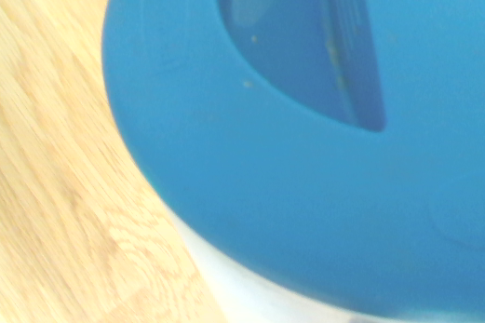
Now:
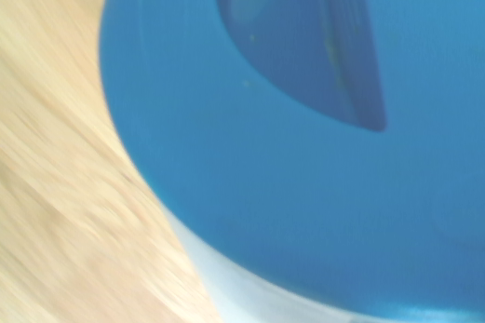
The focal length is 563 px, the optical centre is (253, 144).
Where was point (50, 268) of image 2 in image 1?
[97, 299]
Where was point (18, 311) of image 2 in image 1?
out of view
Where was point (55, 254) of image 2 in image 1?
[104, 285]
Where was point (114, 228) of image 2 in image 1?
[165, 268]
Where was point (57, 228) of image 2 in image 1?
[111, 258]
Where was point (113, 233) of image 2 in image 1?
[163, 273]
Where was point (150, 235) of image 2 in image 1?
[199, 281]
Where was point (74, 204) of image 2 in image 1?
[131, 236]
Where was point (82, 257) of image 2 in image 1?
[129, 293]
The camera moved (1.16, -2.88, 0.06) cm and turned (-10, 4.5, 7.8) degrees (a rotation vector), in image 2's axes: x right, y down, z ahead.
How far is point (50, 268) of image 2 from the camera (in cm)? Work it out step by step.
In image 1: (97, 299)
Lens distortion: small
Without the rotation = (97, 299) rotated by (10, -4.5, -7.8) degrees = (71, 222)
Shift in y = 222 - 268 = -46 px
Pixels from centre = 222 - 144 = 78 px
Depth = (focal length · move down - pixels from centre · move ahead) / shift = (563 · (-2.88) - 78 · 0.06) / (-46) = (-1621.44 - 4.68) / (-46) = -1626.12 / (-46) = 35.4 cm
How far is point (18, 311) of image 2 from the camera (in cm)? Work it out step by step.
In image 1: out of view, so can't triangulate
Estimated depth ≈ 34.7 cm
